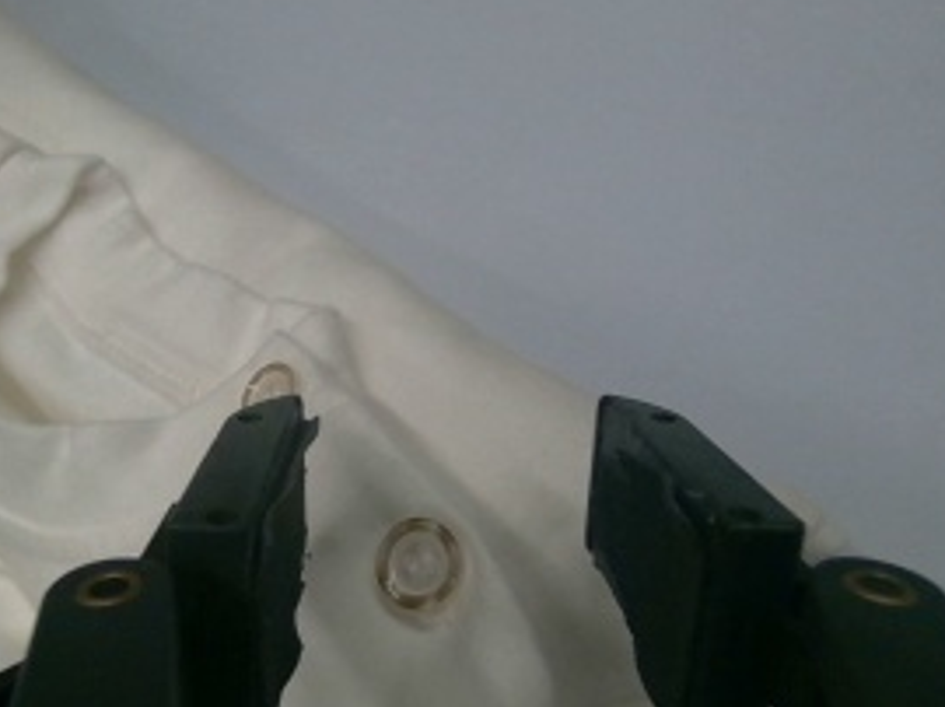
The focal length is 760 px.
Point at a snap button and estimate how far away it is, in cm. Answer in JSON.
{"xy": [421, 565], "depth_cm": 11.7}
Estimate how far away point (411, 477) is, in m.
0.123
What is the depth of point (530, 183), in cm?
18.1
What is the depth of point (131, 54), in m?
0.231
